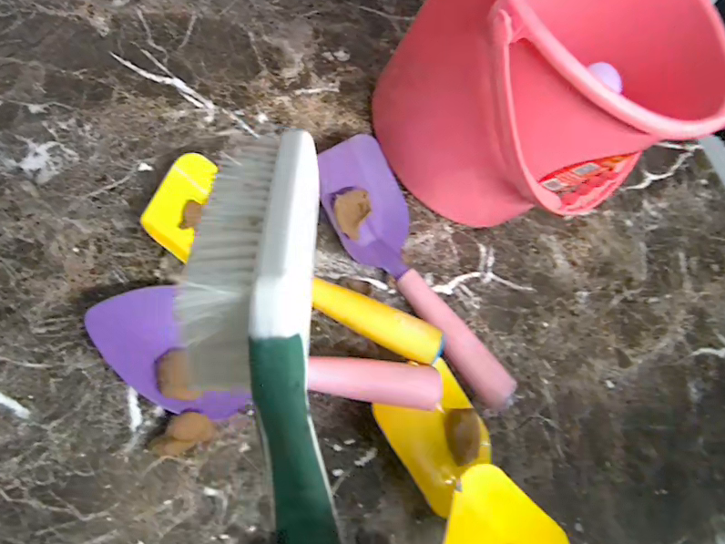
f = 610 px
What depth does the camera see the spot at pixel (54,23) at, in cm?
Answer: about 38.8 cm
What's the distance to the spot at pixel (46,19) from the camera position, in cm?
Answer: about 38.6 cm
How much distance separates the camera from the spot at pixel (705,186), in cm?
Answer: about 71.7 cm
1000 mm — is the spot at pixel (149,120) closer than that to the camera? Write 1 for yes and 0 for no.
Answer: 1
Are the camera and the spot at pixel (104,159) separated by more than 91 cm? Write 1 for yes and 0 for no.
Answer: 0
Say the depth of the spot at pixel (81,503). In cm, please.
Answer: about 30.5 cm
